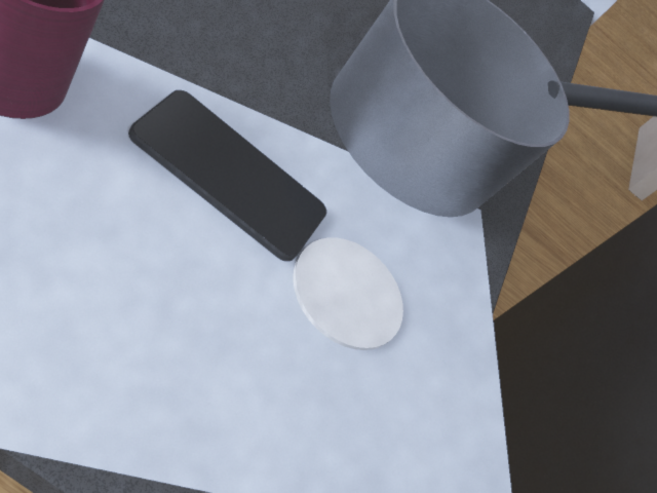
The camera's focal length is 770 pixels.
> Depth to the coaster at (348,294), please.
around 605 millimetres
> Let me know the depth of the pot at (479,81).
around 806 millimetres
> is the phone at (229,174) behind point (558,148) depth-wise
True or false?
false
